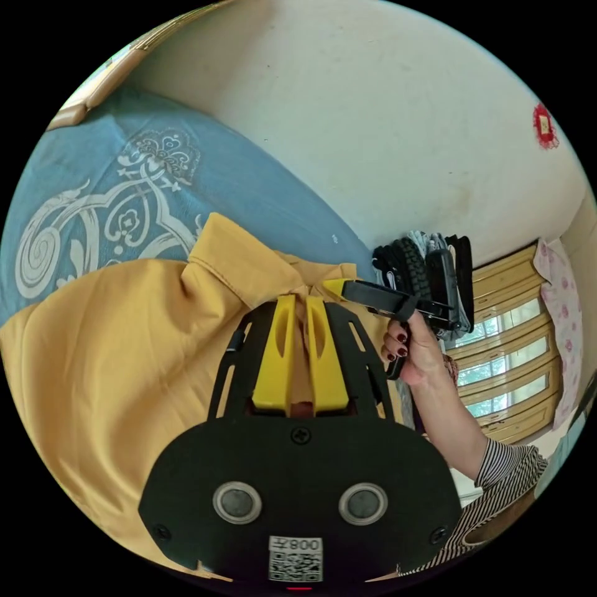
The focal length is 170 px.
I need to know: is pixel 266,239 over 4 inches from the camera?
Yes.

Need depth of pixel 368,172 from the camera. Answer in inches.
Roughly 15.7 inches from the viewpoint.

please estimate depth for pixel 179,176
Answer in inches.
It's 5.9 inches away.

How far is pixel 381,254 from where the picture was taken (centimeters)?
Its depth is about 71.1 centimeters.

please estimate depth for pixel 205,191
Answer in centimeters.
I'd estimate 17.6 centimeters.

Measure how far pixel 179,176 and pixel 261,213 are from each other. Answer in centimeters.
That's roughly 13.2 centimeters.

